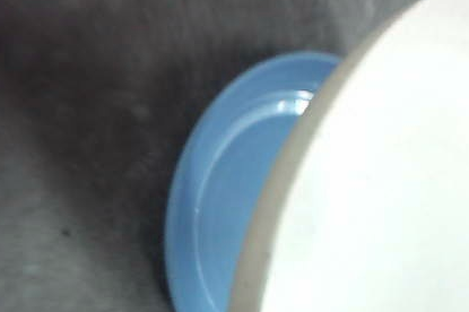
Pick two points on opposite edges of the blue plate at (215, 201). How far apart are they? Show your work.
Real span ≈ 14.2 cm
Edge pixels: (174, 308), (282, 56)
Apparent span = √((282 − 174)² + (308 − 56)²) = 274 px
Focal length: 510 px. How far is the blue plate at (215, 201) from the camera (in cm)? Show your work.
Distance = focal length × real span ÷ apparent span = 510 × 14.2 ÷ 274 = 26.4 cm
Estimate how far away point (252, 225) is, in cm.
10.0
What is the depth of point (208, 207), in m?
0.270
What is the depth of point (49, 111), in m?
0.230
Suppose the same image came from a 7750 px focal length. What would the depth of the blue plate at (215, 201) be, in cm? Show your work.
Distance = focal length × real span ÷ apparent span = 7750 × 14.2 ÷ 274 = 401.6 cm
